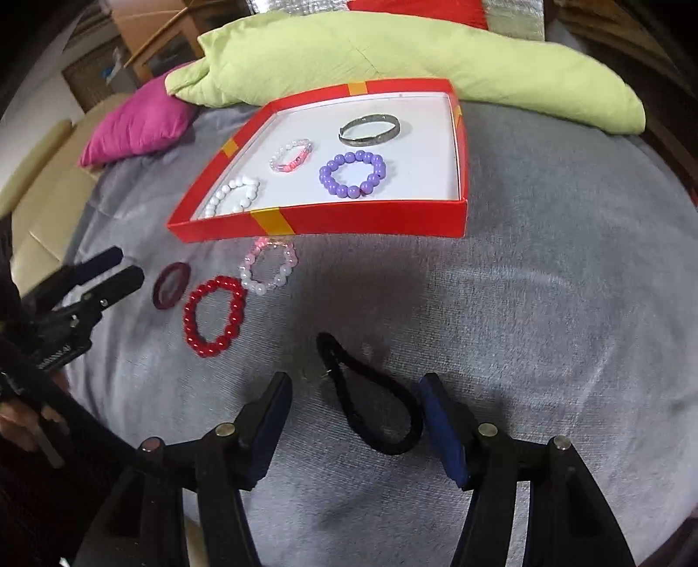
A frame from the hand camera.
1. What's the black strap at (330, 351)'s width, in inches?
Roughly 1.1in.
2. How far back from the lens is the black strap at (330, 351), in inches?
Roughly 5.6in.
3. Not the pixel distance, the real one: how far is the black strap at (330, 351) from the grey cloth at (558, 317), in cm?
Roughly 13.0cm.
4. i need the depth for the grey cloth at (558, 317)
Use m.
Roughly 0.118m.
